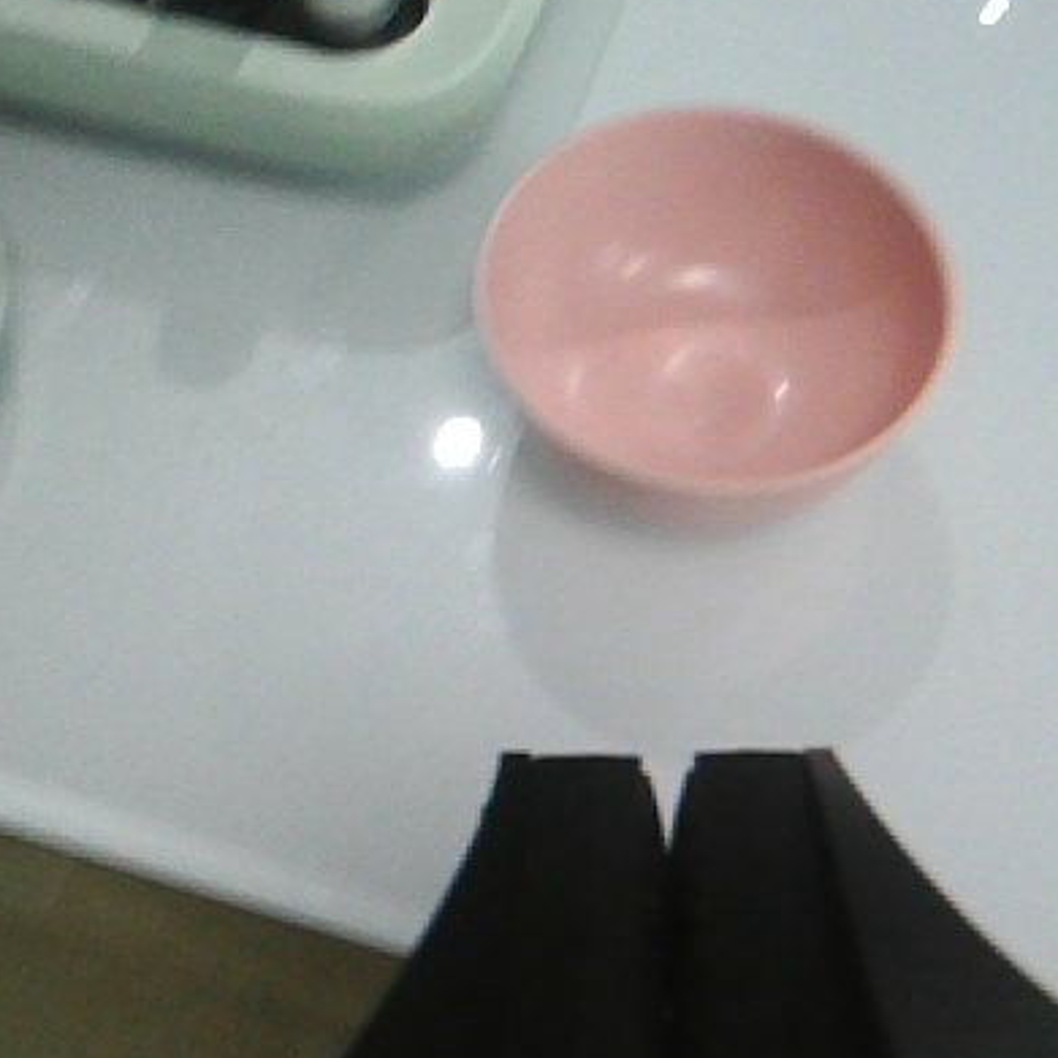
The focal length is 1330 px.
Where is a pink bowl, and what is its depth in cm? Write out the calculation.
Location: (714, 299)
Opposite edges: (478, 302), (950, 302)
Apparent size = 950 - 478 = 472 px
Physical size ≈ 13.7 cm
Depth = focal length · physical size / apparent size = 1330 · 13.7 / 472 = 38.6 cm
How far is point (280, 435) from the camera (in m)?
0.407
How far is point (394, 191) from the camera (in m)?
0.462
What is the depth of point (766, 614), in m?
0.386
